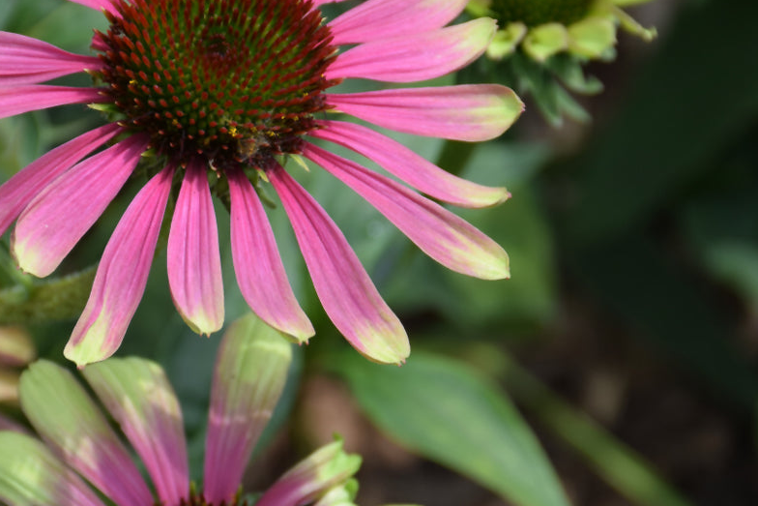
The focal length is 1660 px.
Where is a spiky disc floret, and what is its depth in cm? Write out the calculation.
Position in the image: (218, 61)
Opposite edges: (98, 34), (324, 90)
Size in pixels = sqrt((324 - 98)^2 + (90 - 34)^2) = 233 px
Actual size: about 3.1 cm
Distance = focal length * actual size / size in pixels = 1660 * 3.1 / 233 = 22.1 cm
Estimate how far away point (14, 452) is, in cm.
22.2
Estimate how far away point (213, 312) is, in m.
0.204
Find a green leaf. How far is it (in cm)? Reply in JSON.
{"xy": [466, 432], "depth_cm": 28.6}
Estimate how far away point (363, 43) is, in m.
0.226
